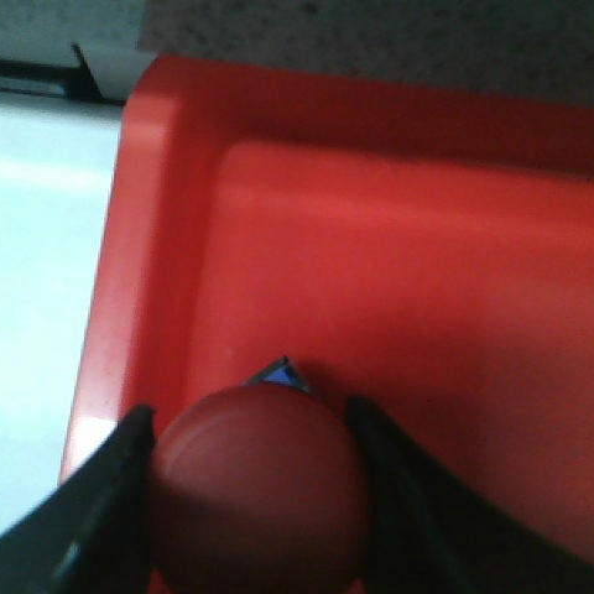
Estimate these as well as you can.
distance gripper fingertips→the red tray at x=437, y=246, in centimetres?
10.1 cm
